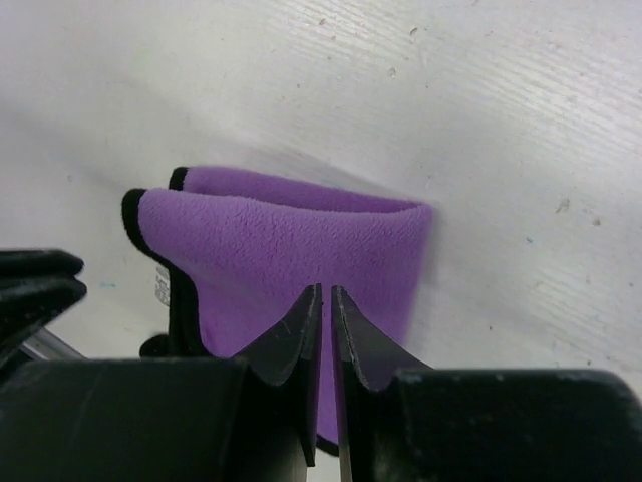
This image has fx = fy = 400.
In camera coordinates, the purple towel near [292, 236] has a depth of 17.6 centimetres.
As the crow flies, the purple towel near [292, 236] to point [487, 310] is 10.4 centimetres.
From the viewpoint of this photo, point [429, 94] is 17.9 centimetres away.
